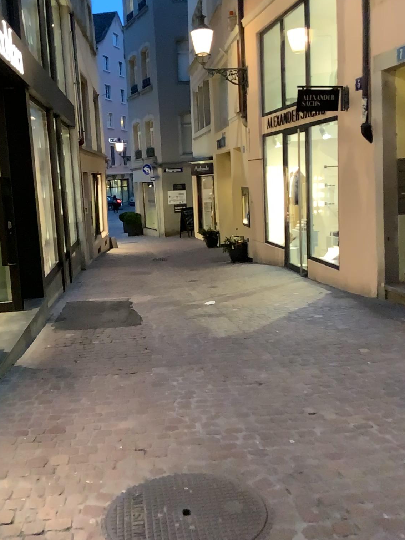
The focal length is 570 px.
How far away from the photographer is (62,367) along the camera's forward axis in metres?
4.59

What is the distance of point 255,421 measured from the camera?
3.43 meters

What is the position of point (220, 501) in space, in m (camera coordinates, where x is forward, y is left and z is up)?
(2.53, -0.08, -1.01)

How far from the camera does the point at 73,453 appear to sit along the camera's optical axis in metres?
3.05

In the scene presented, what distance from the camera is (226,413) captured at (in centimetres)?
358

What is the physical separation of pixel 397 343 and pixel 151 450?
276 centimetres

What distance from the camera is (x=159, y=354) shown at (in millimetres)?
5005

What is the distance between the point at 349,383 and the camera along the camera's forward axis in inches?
159

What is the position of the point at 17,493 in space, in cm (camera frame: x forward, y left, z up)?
(265, 85, -103)

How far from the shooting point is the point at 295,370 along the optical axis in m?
4.42

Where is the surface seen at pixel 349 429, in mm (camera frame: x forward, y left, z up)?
(3271, -830, -898)

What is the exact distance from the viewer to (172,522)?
239 centimetres

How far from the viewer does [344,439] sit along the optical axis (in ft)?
10.3
